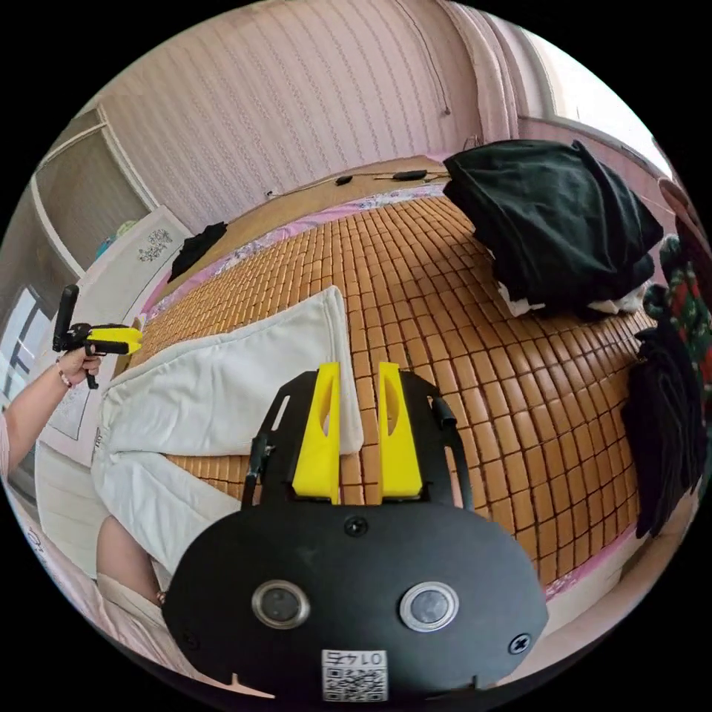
| camera-to-point at (x=254, y=188) distance | 1.119m |
| camera-to-point at (x=437, y=191) distance | 0.511m |
| camera-to-point at (x=310, y=344) distance | 0.288m |
| camera-to-point at (x=415, y=282) distance | 0.309m |
| camera-to-point at (x=233, y=323) distance | 0.408m |
